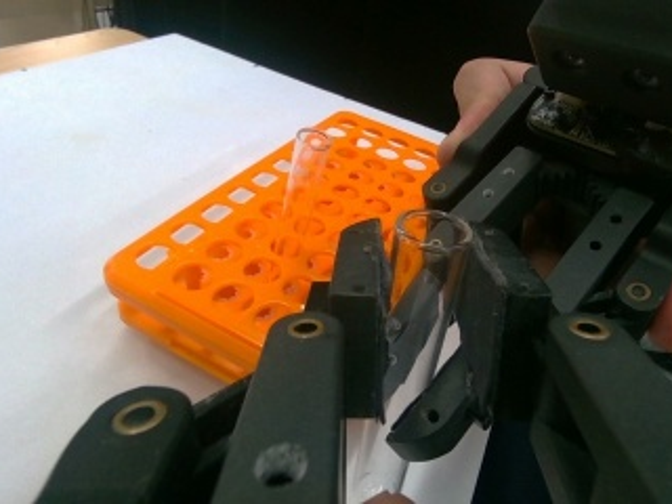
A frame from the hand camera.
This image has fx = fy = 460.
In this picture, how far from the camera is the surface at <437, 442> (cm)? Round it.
Estimated at 9 centimeters.
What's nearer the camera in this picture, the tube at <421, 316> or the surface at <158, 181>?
The tube at <421, 316> is nearer the lens.
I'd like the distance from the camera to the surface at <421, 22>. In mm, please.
Looks like 1010 millimeters.
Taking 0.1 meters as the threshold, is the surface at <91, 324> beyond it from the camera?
yes
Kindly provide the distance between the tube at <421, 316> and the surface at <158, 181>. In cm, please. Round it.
Close to 31 centimeters.
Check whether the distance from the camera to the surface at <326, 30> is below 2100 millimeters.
yes
